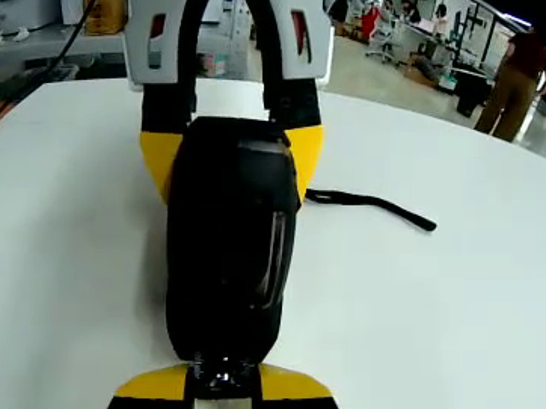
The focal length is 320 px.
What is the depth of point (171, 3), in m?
0.12
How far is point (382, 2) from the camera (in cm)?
417.8
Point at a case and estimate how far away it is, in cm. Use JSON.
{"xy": [230, 236], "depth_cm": 10.0}
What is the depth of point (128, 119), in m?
0.30
